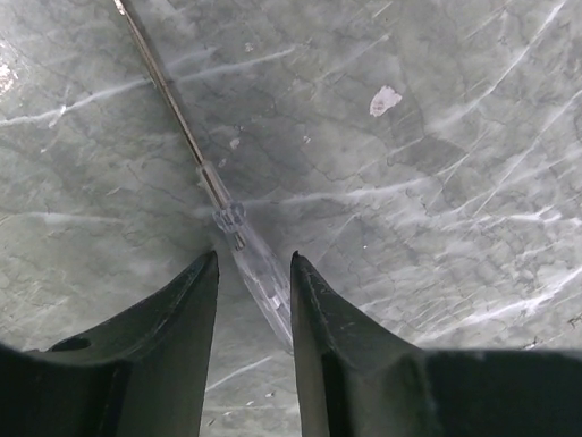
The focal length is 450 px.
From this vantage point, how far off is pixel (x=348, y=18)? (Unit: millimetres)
122 millimeters

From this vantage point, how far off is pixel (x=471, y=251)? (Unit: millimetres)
188 millimeters

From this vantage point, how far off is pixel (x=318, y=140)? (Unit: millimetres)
139 millimeters

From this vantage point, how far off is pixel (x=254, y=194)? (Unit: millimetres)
142 millimeters

